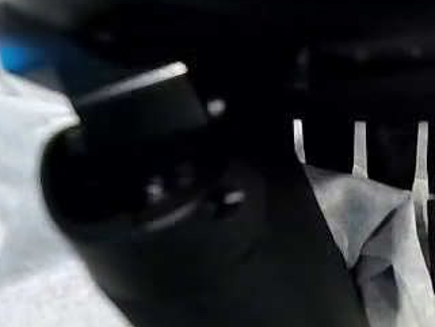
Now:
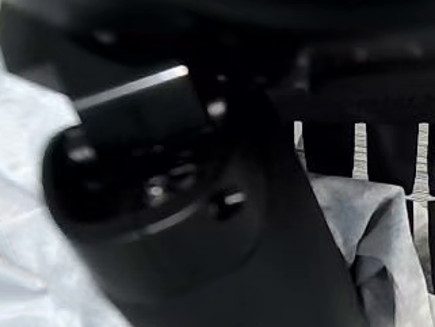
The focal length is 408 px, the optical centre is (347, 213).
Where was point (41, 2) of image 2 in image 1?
on the gripper
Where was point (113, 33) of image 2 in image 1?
on the gripper
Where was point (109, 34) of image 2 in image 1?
on the gripper
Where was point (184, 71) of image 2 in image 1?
on the gripper
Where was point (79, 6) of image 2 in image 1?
on the gripper
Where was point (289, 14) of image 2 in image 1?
on the gripper
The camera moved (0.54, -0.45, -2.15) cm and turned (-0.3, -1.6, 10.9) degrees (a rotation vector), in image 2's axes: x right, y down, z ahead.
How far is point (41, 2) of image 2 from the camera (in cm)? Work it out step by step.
Same point in image 1: it moves with the camera, so can't triangulate
Estimated depth ~ 5.3 cm
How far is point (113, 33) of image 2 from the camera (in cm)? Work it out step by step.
Same point in image 1: it moves with the camera, so can't triangulate
Estimated depth ~ 5.4 cm
